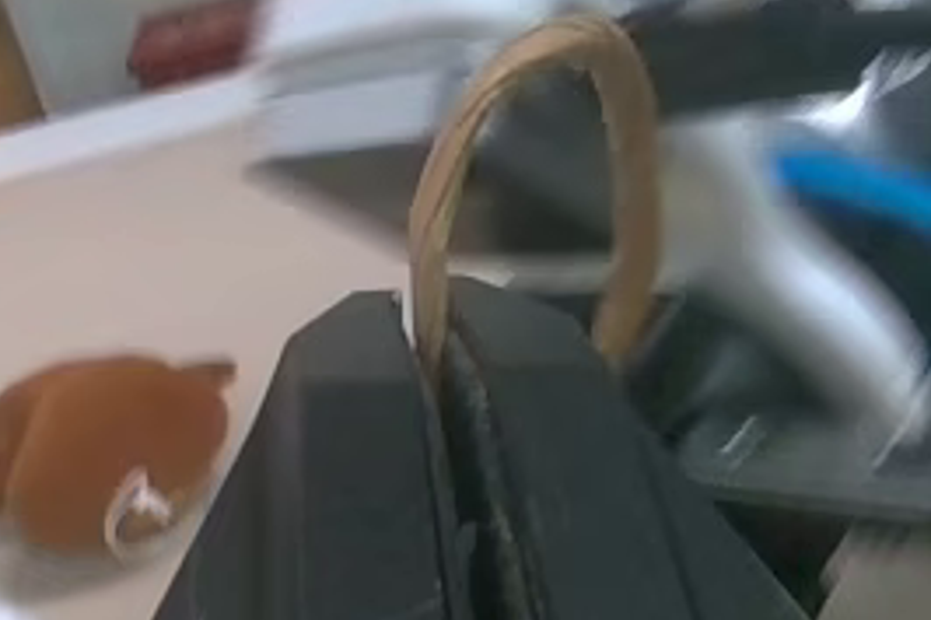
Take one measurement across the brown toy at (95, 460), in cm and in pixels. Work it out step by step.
Real size ≈ 5.6 cm
Edges: (89, 550), (103, 358)
Size in the image = √((103 − 89)² + (550 − 358)²) = 193 px
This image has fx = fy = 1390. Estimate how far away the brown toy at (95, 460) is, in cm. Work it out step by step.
Depth = focal length × real size ÷ size in the image = 1390 × 5.6 ÷ 193 = 40.3 cm
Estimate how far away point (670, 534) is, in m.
0.068
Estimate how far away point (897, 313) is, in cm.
21.6
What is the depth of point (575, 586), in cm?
6.4
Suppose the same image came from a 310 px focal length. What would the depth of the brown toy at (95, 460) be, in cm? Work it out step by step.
Depth = focal length × real size ÷ size in the image = 310 × 5.6 ÷ 193 = 9.0 cm
